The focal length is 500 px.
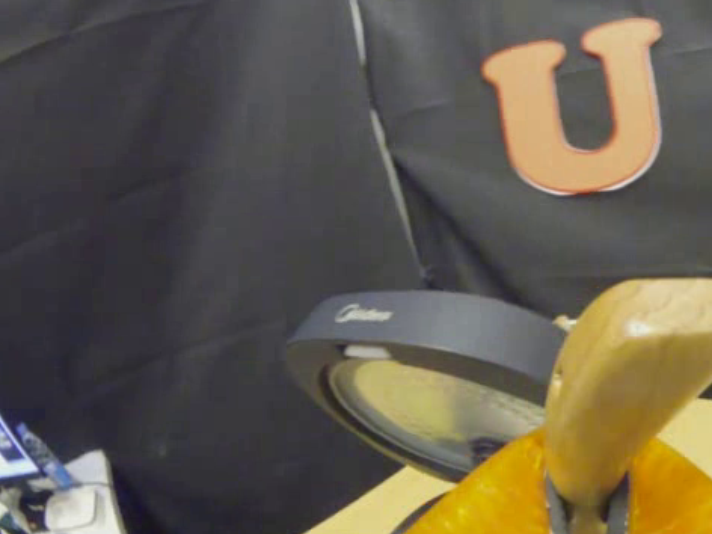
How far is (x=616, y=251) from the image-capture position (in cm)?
70.5

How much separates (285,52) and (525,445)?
1.009 m

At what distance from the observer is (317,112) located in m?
0.941

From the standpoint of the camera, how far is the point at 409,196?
91.8cm

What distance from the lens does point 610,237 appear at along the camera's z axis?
2.309ft

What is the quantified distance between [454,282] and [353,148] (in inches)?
13.93

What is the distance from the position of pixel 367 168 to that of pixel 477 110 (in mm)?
251

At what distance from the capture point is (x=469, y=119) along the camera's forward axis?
2.576 ft

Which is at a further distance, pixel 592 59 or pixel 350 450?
pixel 350 450

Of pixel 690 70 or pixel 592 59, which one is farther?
pixel 592 59

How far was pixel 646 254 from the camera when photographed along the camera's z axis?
2.196ft

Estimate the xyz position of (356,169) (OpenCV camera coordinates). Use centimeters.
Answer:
(-0.5, -20.9, 93.7)

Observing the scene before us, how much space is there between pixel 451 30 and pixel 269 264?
2.295ft

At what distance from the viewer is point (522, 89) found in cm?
70.9

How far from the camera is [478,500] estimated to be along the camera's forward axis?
102 millimetres

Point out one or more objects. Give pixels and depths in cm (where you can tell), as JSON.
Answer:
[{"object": "cooker lid", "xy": [435, 386]}, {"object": "spoon", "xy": [646, 364], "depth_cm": 7.1}]

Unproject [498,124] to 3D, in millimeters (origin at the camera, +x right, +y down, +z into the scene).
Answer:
(228, -273, 760)

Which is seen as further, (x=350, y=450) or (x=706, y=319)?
(x=350, y=450)
